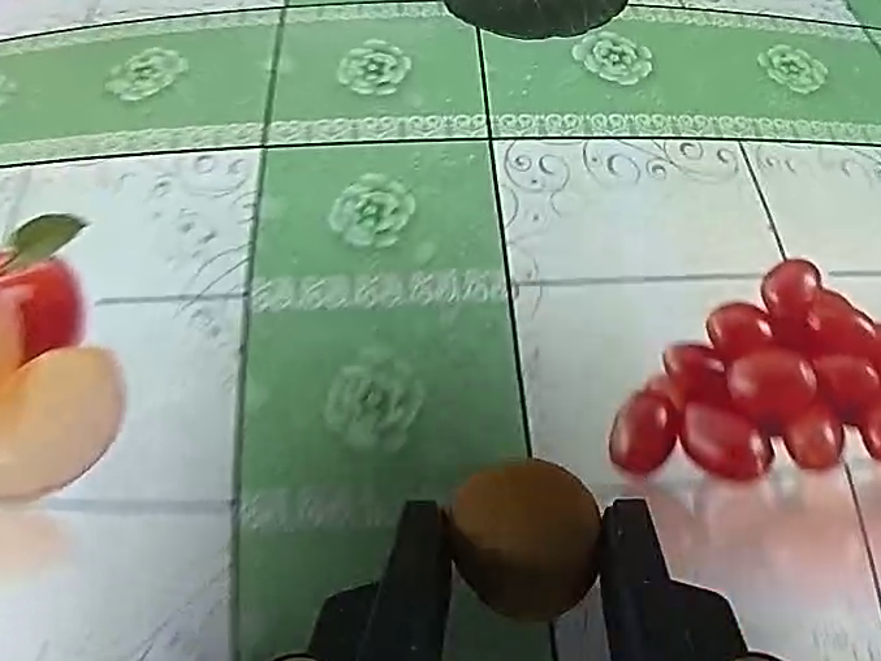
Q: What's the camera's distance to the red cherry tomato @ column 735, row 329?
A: 176 millimetres
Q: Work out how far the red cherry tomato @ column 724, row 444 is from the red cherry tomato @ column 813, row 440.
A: 21 millimetres
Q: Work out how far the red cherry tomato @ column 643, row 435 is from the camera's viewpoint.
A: 161 millimetres
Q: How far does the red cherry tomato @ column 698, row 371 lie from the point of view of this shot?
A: 170 millimetres
